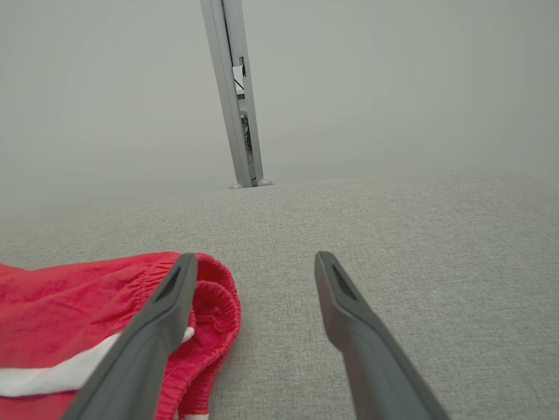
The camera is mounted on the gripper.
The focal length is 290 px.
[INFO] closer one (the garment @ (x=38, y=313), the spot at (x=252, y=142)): the garment @ (x=38, y=313)
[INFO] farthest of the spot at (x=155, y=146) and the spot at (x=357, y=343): the spot at (x=155, y=146)
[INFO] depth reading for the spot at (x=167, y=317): 7.2cm
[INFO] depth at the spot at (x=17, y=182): 69.8cm
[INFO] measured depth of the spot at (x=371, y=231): 29.7cm
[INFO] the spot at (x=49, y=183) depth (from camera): 70.3cm
